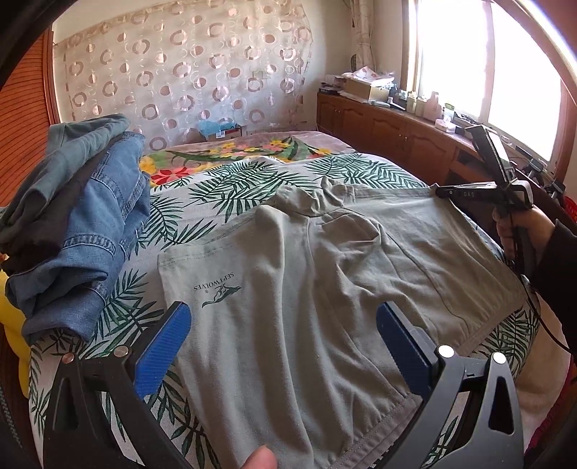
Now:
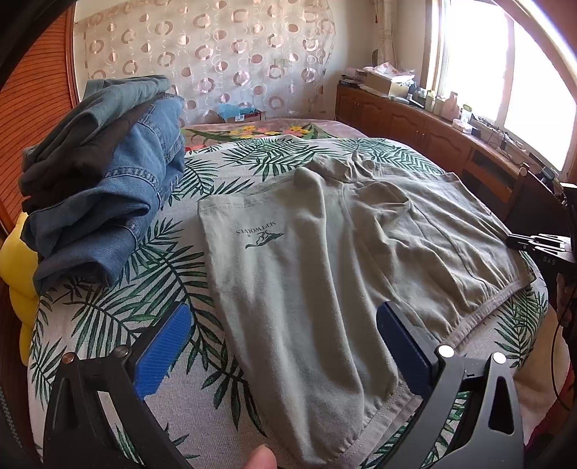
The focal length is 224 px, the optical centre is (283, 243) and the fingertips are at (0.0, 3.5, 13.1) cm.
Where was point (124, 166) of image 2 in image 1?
[80, 233]
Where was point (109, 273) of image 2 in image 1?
[82, 335]
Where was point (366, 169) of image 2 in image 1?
[336, 196]
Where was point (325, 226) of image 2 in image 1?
[282, 278]
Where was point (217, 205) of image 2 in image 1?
[175, 258]
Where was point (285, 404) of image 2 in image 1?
[237, 460]
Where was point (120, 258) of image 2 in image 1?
[90, 319]
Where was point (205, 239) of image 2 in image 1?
[164, 298]
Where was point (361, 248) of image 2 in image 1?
[322, 300]
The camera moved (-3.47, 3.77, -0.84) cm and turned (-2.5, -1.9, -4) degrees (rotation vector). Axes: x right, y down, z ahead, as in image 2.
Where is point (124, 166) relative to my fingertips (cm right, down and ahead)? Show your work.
In image 1: (80, 233)
Lens distortion: too large to triangulate
Depth ≈ 14.2 cm
Right of the camera ≈ -13.1 cm
Down from the camera ≈ -6.4 cm
Offset = (right, down, depth) - fingertips = (-13.1, -6.4, 14.2) - (0.0, 3.5, 13.1) = (-13.1, -9.9, 1.1) cm
Between the fingers? no
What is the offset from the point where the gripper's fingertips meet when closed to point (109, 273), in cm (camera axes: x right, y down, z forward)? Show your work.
In image 1: (82, 335)
Lens distortion: too large to triangulate
Depth ≈ 13.7 cm
Right of the camera ≈ -13.9 cm
Down from the camera ≈ 2.4 cm
Offset = (right, down, depth) - fingertips = (-13.9, 2.4, 13.7) - (0.0, 3.5, 13.1) = (-13.9, -1.1, 0.6) cm
Between the fingers? no
